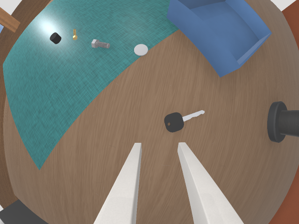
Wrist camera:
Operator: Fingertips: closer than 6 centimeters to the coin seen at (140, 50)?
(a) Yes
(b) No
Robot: (b)
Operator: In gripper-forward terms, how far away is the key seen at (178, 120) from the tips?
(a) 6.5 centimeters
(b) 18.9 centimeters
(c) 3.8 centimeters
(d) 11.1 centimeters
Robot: (c)
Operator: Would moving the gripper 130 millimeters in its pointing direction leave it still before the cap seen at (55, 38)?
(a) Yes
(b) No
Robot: (b)
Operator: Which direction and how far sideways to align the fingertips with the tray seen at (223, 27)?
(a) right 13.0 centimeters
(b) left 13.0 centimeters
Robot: (a)
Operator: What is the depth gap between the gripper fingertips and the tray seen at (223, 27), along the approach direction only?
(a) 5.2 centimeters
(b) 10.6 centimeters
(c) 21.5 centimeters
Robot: (b)
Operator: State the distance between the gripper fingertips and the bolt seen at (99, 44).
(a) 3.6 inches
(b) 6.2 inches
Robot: (b)
